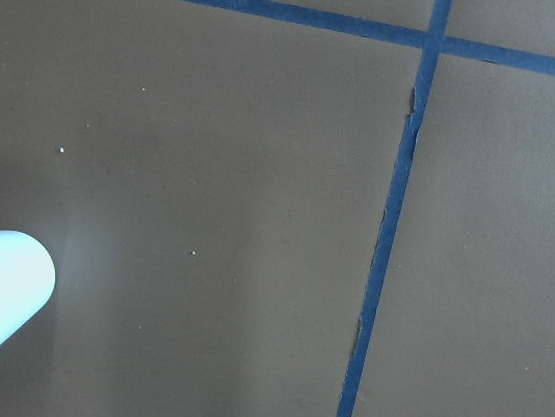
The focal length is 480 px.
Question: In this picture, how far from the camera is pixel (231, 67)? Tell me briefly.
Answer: The distance between the lens and pixel (231, 67) is 29.8 centimeters.

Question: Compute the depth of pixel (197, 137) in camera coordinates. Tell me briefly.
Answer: The distance from the camera to pixel (197, 137) is 30.4 centimeters.

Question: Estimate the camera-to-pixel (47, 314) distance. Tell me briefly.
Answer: Pixel (47, 314) has a depth from the camera of 32.4 centimeters.

